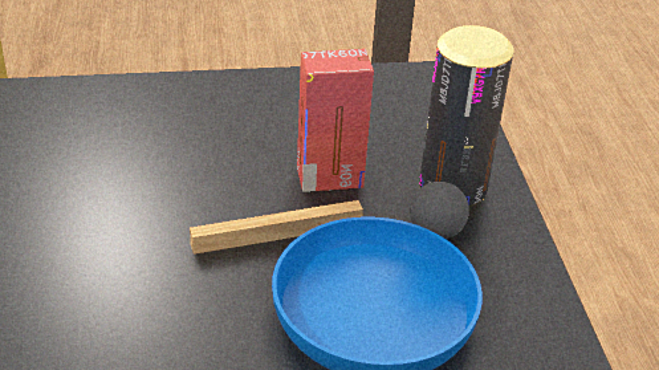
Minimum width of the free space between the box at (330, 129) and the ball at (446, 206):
5.1cm
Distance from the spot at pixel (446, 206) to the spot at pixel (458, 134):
5.3cm
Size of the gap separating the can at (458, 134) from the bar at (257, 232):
5.8cm
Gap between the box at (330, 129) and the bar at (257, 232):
3.3cm
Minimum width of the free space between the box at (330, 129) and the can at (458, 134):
4.3cm
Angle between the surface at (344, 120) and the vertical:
0°
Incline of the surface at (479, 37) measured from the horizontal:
0°
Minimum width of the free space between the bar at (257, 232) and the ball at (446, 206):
3.4cm
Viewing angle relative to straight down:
51°
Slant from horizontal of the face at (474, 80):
90°
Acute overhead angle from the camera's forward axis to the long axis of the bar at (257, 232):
71°
